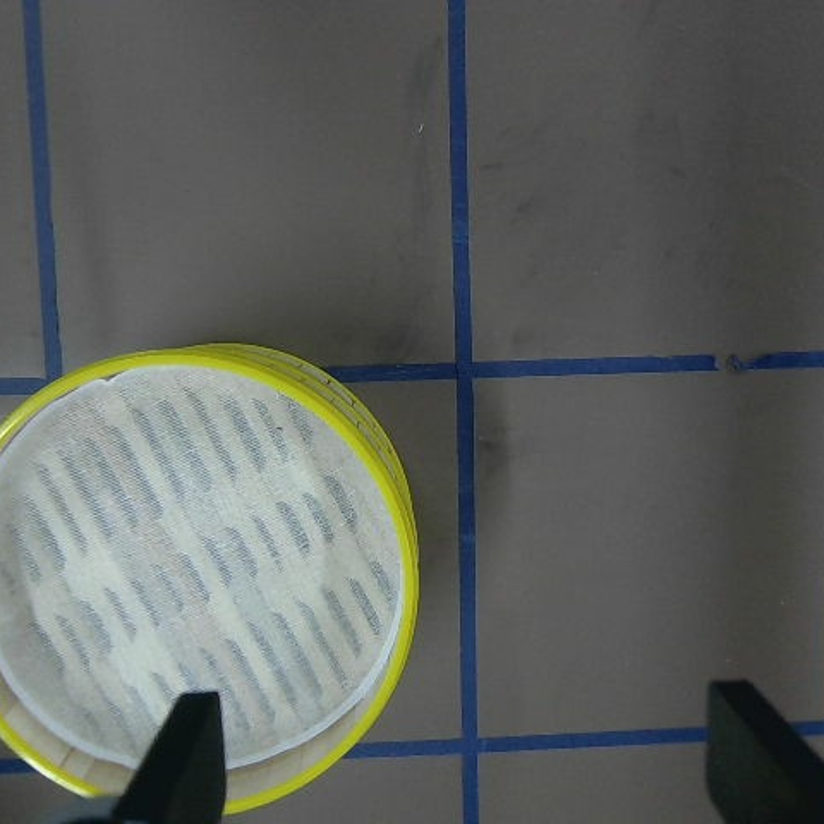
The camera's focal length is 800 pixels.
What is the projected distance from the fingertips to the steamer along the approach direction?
0.247 metres.
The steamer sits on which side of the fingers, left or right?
Left.
